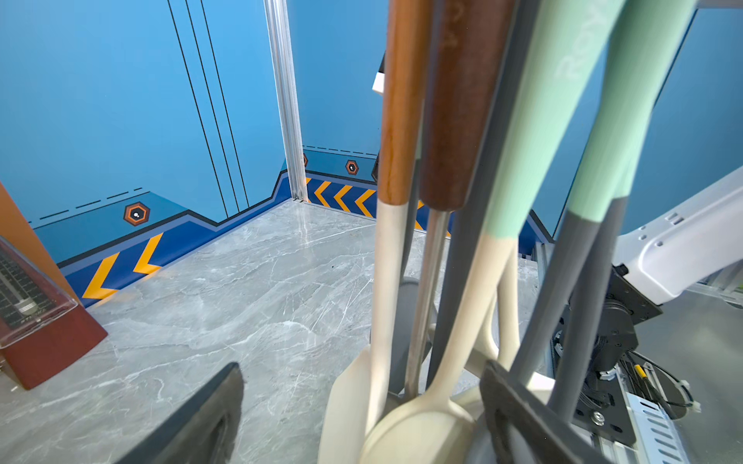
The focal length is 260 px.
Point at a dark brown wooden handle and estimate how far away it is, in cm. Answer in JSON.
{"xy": [473, 23], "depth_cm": 6.5}
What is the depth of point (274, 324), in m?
0.431
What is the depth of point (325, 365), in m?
0.369
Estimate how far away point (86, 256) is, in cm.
47.7
